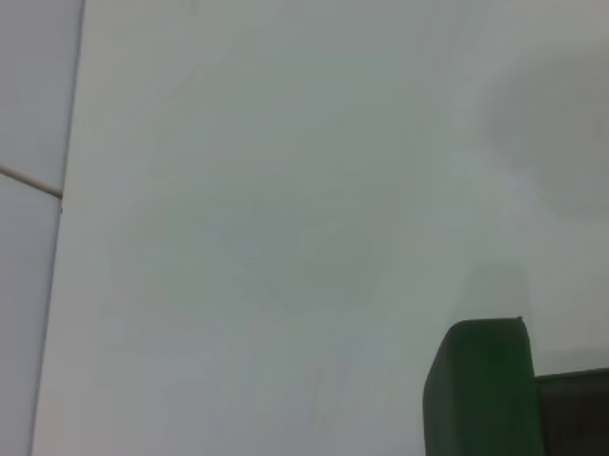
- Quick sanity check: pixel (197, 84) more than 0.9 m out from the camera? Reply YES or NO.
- NO
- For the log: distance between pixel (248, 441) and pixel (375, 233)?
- Just about 0.094 m.
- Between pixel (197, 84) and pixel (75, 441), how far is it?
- Approximately 0.170 m.
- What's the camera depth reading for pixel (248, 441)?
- 0.349 m, roughly.
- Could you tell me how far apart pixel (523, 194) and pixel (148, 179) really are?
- Somewhere around 0.180 m.
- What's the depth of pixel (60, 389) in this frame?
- Around 0.406 m.
